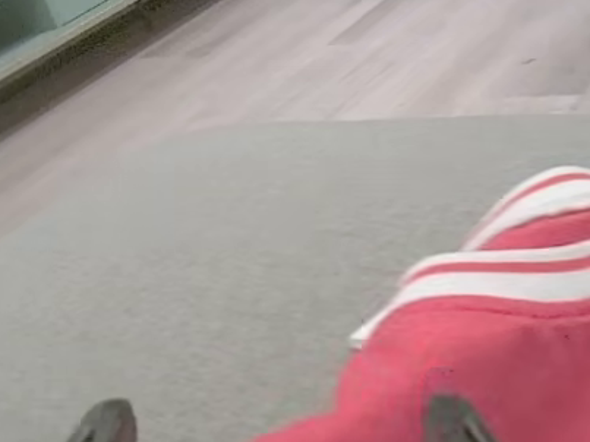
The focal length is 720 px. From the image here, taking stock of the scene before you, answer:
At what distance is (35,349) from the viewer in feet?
1.135

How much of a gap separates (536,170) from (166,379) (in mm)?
196

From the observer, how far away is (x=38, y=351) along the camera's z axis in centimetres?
34.2

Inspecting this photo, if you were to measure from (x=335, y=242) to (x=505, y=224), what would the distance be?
0.430 ft

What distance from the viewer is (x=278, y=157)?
0.466m

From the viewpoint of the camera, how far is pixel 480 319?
0.180 meters

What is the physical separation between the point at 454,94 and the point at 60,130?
107.8cm

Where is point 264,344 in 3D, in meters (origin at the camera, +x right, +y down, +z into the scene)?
(-0.012, 0.049, 0.286)

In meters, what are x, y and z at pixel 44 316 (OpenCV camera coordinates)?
(-0.131, 0.050, 0.372)

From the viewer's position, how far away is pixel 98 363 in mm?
315

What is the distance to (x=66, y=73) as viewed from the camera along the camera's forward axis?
250.2 cm

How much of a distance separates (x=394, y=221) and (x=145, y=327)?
0.125 meters

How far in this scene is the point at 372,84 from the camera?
62.51 inches

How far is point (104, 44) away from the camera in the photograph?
2.659 metres

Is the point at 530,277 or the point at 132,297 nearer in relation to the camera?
the point at 530,277

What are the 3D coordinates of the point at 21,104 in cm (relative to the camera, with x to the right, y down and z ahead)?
(-86.0, -35.8, 234.3)

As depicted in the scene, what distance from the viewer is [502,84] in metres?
1.389

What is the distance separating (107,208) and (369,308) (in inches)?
9.87

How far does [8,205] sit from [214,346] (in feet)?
4.826
